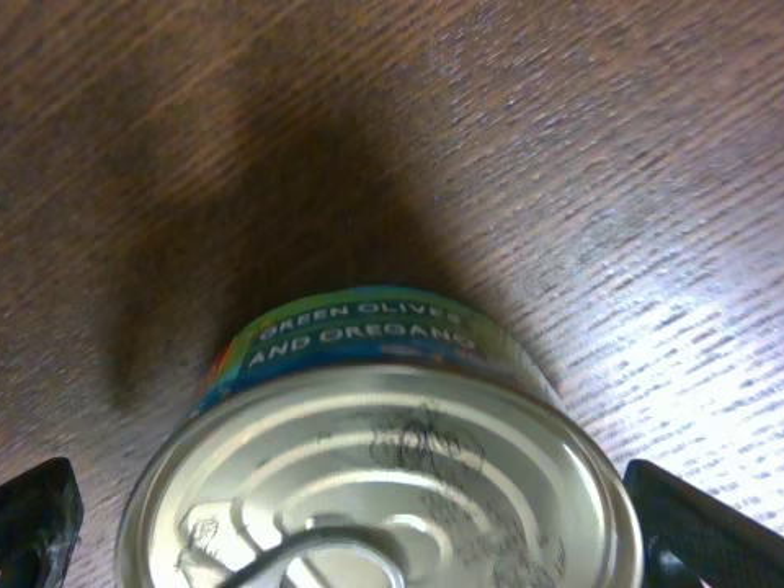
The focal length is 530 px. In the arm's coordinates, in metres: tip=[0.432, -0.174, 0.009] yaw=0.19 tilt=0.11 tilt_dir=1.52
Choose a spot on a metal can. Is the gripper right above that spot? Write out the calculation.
Metal can: at (394, 432)
Spot straight below the gripper: (350, 486)
Offset right in the picture ≈ 0.006 m
Offset up in the picture ≈ 0.023 m
Picture right, in the arm's axes = (cos(yaw), sin(yaw)) = (cos(0.19), sin(0.19)) = (0.982, 0.189)
Picture up, in the arm's axes = (-sin(yaw), cos(yaw)) = (-0.189, 0.982)
Move = offset right * picture right + offset up * picture up = 0.006 * (0.982, 0.189) + 0.023 * (-0.189, 0.982) = (0.002, 0.024) m
Target = tip + move = (0.432, -0.174) + (0.002, 0.024) = (0.434, -0.150) m
Length of the move = sqrt(0.002^2 + 0.024^2) = 0.024 m
Lined up (within 0.02 m)? 0.024 >= 0.02, so no
